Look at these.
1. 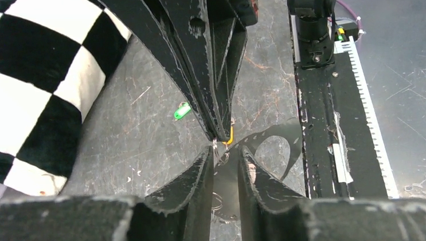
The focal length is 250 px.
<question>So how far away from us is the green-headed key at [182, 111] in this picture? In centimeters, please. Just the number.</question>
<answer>57.6</answer>
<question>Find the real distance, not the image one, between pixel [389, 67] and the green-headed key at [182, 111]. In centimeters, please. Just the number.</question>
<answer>43.9</answer>
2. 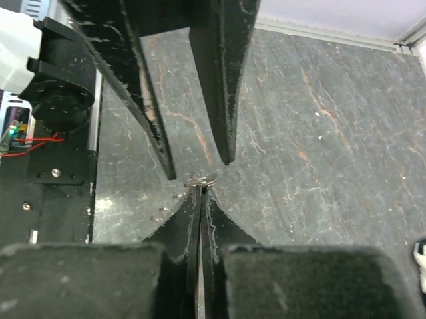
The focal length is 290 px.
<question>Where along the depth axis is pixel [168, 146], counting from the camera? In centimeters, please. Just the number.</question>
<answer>13.3</answer>
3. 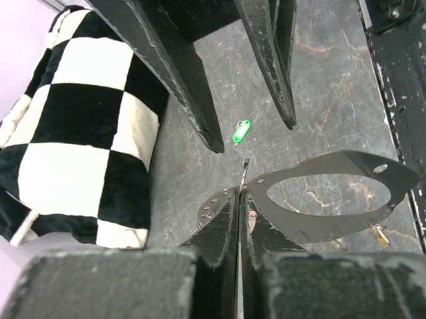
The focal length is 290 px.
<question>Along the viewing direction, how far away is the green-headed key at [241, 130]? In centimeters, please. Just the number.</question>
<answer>56.2</answer>
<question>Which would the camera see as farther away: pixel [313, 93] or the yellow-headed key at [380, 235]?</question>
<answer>pixel [313, 93]</answer>
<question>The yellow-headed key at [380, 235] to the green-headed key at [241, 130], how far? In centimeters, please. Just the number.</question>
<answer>31.3</answer>
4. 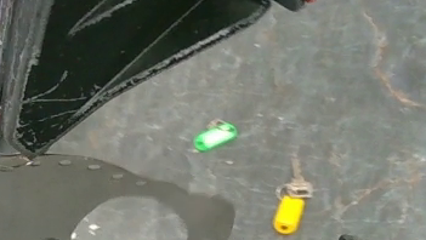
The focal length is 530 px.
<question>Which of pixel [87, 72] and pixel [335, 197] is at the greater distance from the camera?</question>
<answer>pixel [335, 197]</answer>
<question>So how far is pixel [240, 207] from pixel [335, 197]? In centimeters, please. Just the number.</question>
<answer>9.3</answer>
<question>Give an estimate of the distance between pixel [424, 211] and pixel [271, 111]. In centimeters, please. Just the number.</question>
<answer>20.2</answer>
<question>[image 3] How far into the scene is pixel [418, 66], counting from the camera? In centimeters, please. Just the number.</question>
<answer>36.7</answer>
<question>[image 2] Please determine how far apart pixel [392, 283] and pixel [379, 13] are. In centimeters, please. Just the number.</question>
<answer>80.7</answer>
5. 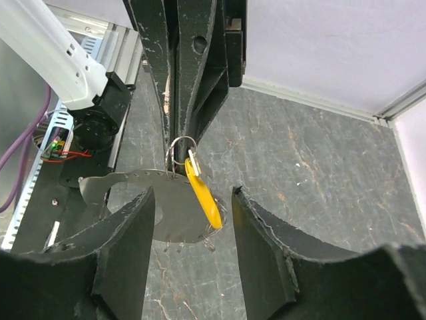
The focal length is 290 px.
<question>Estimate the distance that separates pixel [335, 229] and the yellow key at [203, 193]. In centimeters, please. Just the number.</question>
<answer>51.7</answer>
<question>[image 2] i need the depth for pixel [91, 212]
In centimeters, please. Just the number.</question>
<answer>37.2</answer>
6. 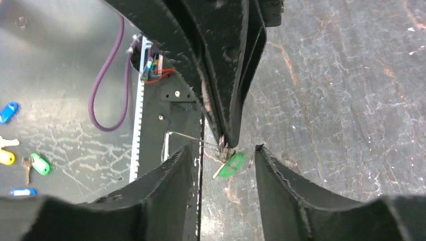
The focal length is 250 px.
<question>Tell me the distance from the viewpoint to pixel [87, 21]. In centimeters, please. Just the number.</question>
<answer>53.0</answer>
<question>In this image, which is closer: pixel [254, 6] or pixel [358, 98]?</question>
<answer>pixel [254, 6]</answer>
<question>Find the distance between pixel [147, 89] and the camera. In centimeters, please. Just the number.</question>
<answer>48.4</answer>
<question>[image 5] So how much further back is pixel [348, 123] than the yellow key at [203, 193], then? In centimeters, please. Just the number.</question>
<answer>59.7</answer>
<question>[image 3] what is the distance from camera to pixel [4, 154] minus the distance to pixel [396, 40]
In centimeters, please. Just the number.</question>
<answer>22.2</answer>
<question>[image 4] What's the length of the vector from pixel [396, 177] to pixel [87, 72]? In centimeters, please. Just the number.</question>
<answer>43.2</answer>
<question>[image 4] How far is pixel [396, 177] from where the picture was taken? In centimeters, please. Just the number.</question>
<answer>50.9</answer>
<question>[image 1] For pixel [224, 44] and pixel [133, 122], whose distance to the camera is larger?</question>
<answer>pixel [133, 122]</answer>
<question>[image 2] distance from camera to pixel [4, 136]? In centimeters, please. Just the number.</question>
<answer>36.2</answer>
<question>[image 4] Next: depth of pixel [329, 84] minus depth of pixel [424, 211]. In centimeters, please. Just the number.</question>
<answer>13.6</answer>
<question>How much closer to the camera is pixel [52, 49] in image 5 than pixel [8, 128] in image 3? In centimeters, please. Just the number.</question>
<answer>34.7</answer>
